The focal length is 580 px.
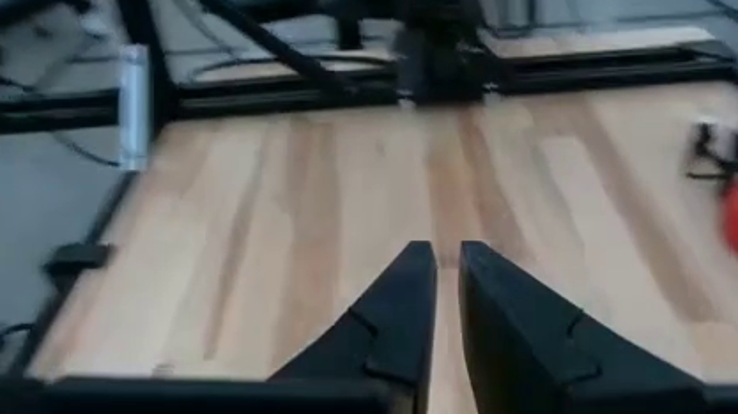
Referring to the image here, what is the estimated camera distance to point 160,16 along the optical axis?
68.1 centimetres

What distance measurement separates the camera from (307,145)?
0.678 metres

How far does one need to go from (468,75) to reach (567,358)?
68.4 cm

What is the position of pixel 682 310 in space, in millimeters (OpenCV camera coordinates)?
(241, 80, 439)

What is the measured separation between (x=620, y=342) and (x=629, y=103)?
69.8 cm

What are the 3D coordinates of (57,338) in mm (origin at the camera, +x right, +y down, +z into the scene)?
(-251, 105, 481)

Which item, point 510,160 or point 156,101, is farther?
point 156,101

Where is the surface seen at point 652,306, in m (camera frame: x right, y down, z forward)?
(0.221, 0.078, 0.445)

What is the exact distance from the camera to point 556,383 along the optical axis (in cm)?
6.0

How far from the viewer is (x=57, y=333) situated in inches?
19.16

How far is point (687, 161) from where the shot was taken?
22.77 inches

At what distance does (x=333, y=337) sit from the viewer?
6.9 centimetres

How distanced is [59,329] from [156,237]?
0.118 m

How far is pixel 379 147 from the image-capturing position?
66.0cm

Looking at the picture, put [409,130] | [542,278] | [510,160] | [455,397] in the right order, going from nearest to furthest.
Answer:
[455,397] → [542,278] → [510,160] → [409,130]

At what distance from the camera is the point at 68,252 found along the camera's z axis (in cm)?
55.3

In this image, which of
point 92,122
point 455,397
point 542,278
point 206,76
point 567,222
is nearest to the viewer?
point 455,397

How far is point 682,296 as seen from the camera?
449 millimetres

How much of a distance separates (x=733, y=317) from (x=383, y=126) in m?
0.413

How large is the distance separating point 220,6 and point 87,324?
38.4 cm

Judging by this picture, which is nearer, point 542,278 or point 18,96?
point 542,278

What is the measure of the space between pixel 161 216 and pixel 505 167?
1.179 feet
